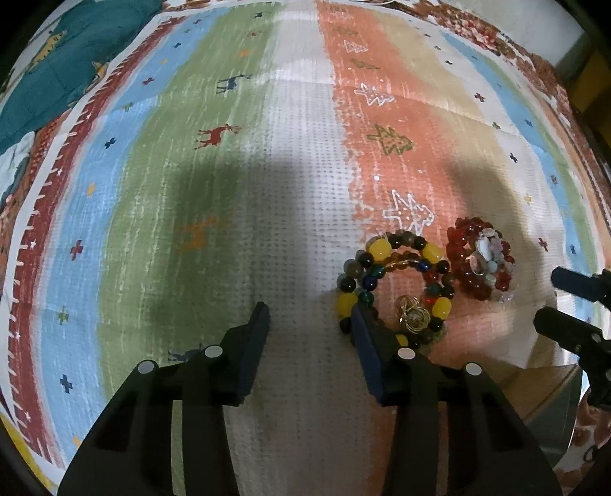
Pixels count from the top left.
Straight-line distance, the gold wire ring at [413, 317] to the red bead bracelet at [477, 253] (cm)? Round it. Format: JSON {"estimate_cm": 8}
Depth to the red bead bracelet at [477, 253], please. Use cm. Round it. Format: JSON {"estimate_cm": 15}
